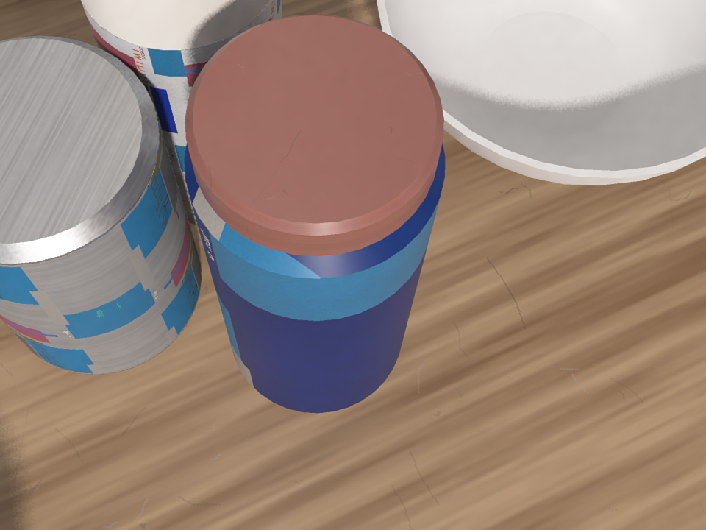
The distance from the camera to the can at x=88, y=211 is 24.3 cm.
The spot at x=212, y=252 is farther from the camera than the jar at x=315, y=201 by 3.3 cm.
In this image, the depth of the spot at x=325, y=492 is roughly 32.4 cm.
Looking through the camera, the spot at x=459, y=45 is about 39.7 cm away.
